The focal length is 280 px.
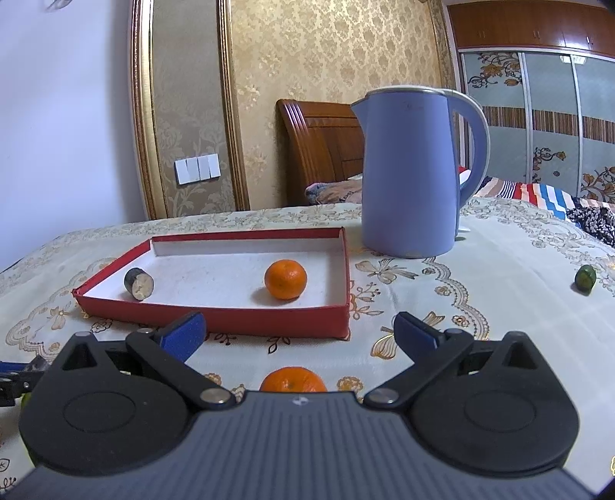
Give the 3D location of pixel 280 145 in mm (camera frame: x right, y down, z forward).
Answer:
(-87, -460, 1296)

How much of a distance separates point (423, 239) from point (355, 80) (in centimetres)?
153.5

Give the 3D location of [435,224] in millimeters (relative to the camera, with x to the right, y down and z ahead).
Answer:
(186, -27, 363)

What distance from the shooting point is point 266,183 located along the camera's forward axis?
128.5 cm

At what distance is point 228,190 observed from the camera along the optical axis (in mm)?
1133

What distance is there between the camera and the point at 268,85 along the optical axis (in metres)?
1.18

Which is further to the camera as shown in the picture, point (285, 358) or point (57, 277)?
point (57, 277)

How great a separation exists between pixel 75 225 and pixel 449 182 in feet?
3.75

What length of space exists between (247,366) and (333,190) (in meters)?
1.03

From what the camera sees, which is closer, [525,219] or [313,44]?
[525,219]

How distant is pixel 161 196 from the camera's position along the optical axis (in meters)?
0.94

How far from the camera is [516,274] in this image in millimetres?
291

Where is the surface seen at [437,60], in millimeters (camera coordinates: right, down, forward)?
(1368, -1812, 2169)

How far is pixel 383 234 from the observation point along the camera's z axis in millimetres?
392

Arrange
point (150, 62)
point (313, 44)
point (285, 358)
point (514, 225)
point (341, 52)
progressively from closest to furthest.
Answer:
point (285, 358) < point (514, 225) < point (150, 62) < point (313, 44) < point (341, 52)

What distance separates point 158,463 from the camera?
0.03 meters

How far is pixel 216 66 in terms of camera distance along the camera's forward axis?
37.94 inches

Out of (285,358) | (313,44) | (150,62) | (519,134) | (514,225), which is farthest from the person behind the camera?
(519,134)

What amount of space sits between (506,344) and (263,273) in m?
0.32

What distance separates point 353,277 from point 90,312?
334 mm

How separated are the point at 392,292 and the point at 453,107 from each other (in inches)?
11.07

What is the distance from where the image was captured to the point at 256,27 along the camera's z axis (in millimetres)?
1056

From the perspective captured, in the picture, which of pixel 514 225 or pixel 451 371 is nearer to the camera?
pixel 451 371
